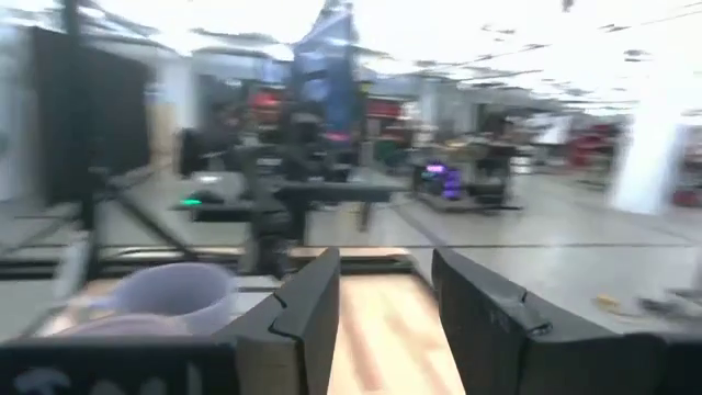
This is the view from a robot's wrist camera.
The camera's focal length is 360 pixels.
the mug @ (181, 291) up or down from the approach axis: down
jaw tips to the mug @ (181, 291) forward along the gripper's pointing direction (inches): 6.4
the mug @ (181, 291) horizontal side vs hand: left
